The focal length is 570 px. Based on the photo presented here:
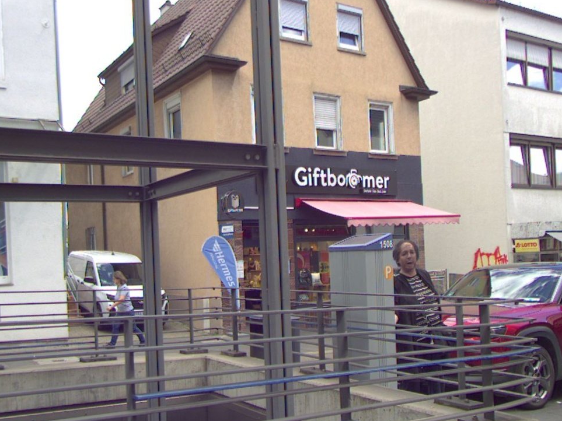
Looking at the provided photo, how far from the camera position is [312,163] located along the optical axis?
15.6 meters

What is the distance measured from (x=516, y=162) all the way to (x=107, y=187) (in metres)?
20.6

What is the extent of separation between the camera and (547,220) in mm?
20810

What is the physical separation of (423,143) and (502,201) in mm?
3980

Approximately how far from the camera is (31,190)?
3.98 meters

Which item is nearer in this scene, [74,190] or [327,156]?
[74,190]

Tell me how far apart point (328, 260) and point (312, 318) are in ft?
1.55

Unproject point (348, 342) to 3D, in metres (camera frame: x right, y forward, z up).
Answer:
(0.51, 4.42, -0.97)

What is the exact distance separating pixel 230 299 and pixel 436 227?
18726mm

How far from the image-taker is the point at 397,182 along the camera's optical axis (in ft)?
57.8

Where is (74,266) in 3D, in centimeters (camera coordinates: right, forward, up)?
(-573, 1528, -148)

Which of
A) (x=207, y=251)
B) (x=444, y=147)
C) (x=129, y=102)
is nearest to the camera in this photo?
(x=129, y=102)

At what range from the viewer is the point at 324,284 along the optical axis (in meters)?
4.37

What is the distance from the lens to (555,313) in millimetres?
6837

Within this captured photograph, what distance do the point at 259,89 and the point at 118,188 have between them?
5.75 feet

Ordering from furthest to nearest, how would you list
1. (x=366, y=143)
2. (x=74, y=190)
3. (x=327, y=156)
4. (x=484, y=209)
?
(x=484, y=209) > (x=366, y=143) > (x=327, y=156) > (x=74, y=190)

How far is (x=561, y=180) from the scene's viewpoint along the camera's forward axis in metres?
23.7

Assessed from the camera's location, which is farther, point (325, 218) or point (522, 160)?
point (522, 160)

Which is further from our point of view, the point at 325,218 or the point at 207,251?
the point at 325,218

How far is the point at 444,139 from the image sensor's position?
22807 millimetres

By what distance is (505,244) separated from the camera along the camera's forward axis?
2097cm

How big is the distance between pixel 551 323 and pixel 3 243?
940 cm

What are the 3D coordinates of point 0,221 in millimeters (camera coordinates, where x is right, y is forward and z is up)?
(-5541, 10776, -196)
